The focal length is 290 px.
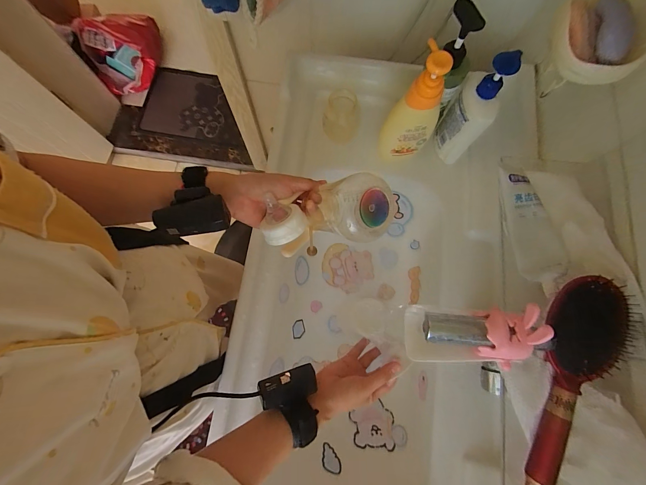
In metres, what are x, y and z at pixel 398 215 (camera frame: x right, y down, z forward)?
(0.160, -0.059, 0.619)

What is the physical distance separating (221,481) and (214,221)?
0.847ft

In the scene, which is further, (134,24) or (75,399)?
(134,24)

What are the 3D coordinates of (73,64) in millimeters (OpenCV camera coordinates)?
(-969, -690, 1128)

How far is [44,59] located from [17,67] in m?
0.218

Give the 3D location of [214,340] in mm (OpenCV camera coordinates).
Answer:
(-157, 142, 423)

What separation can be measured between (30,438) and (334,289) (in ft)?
1.665

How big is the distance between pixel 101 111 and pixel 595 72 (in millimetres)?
1606

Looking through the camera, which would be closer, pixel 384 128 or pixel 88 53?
pixel 384 128

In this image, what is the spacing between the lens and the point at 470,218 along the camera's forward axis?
0.572 metres

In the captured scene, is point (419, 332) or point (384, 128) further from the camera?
point (384, 128)

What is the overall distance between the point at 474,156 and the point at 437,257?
210 mm

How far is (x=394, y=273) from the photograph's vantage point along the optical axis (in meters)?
0.639

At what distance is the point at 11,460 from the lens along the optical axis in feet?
0.500

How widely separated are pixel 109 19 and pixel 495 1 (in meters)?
1.601

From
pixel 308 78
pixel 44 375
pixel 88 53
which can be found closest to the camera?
pixel 44 375

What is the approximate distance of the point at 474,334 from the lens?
0.920 feet

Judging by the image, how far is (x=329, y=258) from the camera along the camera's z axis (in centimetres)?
63.6

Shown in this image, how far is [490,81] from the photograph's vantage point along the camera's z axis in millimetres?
423

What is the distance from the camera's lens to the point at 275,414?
0.362 metres

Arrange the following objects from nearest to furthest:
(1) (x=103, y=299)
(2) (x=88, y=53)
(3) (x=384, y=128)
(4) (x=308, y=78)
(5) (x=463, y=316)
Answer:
(1) (x=103, y=299) < (5) (x=463, y=316) < (3) (x=384, y=128) < (4) (x=308, y=78) < (2) (x=88, y=53)

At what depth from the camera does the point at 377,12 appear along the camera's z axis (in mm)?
567

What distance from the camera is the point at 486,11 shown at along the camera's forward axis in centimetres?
58.0
